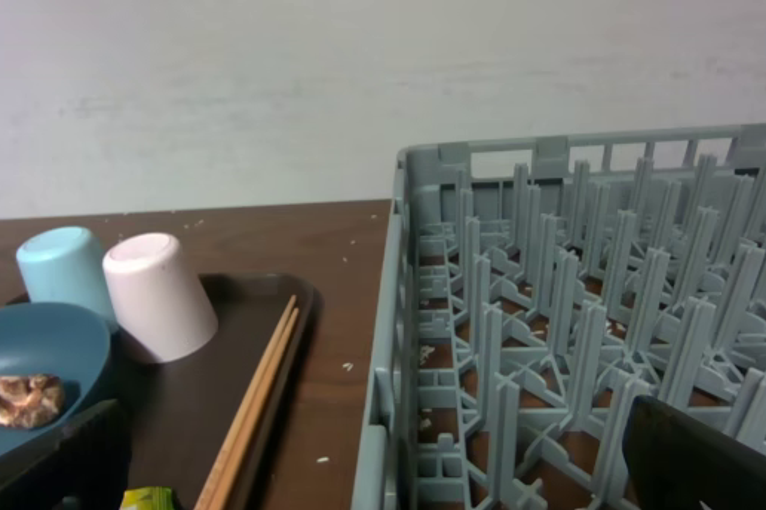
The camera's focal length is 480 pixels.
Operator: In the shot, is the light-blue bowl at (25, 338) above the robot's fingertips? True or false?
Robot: True.
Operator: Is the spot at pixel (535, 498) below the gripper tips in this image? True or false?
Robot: True.
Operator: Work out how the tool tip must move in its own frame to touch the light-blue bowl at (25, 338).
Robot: You'd move 276 mm to the left, 134 mm down and 238 mm forward.
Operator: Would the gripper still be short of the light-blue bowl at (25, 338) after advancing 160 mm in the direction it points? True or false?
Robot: true
